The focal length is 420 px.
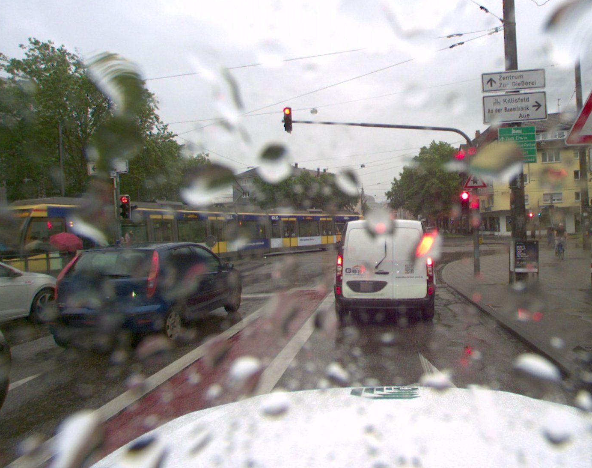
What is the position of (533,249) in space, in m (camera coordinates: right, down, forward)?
(6.57, 0.43, 10.42)

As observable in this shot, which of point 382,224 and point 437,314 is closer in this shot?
point 437,314

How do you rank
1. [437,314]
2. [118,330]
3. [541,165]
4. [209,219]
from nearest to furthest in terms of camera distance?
[118,330], [437,314], [541,165], [209,219]

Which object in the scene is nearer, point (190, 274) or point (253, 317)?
point (190, 274)

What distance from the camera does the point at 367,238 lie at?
6.91 meters

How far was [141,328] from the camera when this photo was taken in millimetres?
6115

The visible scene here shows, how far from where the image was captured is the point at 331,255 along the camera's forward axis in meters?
6.99

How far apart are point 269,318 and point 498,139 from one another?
25.1ft

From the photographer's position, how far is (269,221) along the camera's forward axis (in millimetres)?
30279

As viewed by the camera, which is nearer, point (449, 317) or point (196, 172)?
point (449, 317)

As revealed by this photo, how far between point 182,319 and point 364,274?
2816 millimetres

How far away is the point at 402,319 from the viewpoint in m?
6.62

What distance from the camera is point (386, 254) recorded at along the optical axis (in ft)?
22.2

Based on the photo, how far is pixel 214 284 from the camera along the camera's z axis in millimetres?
7709

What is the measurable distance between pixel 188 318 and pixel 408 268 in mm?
3427

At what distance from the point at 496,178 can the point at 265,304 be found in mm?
7139

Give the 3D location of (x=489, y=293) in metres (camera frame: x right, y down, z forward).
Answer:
(4.56, 1.40, 9.08)

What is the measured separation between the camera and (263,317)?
306 inches

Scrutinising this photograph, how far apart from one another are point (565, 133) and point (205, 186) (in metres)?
80.3

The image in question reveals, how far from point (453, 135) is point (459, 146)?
0.36 meters

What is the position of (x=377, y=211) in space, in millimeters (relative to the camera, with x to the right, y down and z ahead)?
(1403, -372, 6890)

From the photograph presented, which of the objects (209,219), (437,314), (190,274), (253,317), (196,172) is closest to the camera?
(437,314)

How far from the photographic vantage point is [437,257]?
6.66 metres
